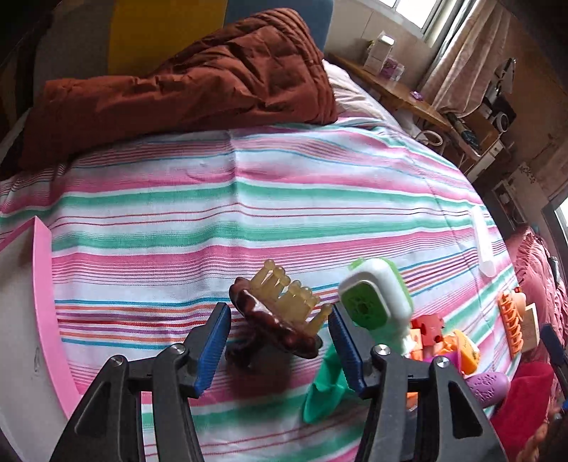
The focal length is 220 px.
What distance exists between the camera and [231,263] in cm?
15.9

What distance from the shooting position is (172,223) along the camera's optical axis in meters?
0.163

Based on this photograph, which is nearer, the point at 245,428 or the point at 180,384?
the point at 180,384

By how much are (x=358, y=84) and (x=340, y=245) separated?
864mm

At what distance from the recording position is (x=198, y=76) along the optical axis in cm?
17.4

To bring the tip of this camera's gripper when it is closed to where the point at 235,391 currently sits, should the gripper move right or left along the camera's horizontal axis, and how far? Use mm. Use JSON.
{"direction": "left", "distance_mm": 28}

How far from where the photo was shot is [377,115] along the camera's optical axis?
376 mm

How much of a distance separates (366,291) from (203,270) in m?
0.115

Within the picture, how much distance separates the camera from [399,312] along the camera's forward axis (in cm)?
12.5

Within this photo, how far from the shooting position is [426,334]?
159mm

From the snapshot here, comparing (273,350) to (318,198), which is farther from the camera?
(318,198)

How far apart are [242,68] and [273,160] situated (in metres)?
0.159

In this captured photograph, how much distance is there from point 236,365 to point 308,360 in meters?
0.051

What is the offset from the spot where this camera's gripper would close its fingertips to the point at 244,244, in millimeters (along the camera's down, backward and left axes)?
(-38, -39, 27)

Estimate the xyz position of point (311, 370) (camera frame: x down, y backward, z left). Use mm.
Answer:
(87, -138, -23)

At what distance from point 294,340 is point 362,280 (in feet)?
0.219

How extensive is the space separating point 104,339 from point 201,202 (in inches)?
5.38

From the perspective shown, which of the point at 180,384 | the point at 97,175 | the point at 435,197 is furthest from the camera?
the point at 435,197

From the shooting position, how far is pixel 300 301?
114 mm

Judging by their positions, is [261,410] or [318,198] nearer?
[261,410]

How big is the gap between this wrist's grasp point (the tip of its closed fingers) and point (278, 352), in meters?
0.037

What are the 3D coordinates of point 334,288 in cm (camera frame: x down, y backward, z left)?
(3.3, -17.5, -4.5)

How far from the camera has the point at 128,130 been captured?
0.170m

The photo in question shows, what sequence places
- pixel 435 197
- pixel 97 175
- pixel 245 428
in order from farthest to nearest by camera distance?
1. pixel 435 197
2. pixel 97 175
3. pixel 245 428

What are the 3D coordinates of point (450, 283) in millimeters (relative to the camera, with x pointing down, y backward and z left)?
(45, -218, -224)

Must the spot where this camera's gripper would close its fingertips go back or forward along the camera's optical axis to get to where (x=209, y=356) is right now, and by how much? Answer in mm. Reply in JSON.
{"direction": "back", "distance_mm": 52}

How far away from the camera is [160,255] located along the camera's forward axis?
0.485 ft
